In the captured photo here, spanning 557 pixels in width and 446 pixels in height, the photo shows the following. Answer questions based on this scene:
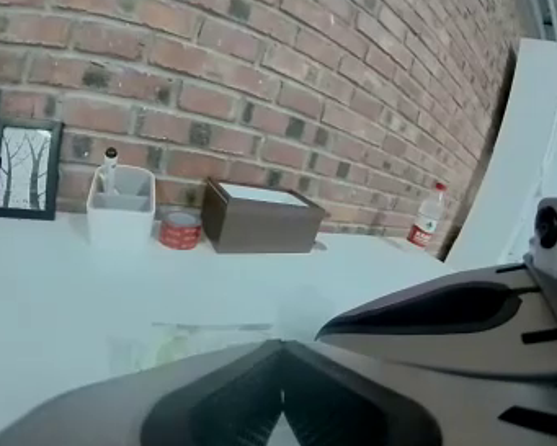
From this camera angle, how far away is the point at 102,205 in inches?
12.35

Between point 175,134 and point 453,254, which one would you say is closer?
point 175,134

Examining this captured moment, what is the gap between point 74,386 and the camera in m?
0.136

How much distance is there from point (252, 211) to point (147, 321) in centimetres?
21.7

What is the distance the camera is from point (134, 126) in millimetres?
353

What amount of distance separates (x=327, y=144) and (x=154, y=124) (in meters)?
0.370

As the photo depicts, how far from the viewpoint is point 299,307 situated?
32.2 centimetres

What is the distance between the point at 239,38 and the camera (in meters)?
0.366

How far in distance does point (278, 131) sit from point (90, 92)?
1.122ft

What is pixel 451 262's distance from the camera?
110.5 cm

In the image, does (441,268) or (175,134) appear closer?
(175,134)

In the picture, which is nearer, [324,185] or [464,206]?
[324,185]

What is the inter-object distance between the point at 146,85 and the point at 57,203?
0.243m

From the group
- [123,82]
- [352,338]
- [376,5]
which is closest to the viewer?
[352,338]

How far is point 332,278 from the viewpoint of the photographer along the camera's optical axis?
0.421 meters

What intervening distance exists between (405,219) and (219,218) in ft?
2.477

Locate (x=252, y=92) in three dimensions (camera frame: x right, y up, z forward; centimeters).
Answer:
(-4.8, 24.1, 42.1)

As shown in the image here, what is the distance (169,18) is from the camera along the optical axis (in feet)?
0.987

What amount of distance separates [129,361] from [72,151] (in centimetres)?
33.8

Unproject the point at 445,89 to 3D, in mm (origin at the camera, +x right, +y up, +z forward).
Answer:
(568, 457, 684)

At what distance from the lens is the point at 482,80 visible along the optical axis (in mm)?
794

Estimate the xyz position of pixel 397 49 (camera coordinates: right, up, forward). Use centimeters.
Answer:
(31.1, 45.2, 52.6)

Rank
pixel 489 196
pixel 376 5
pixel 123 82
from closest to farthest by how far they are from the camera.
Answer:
pixel 123 82 → pixel 376 5 → pixel 489 196
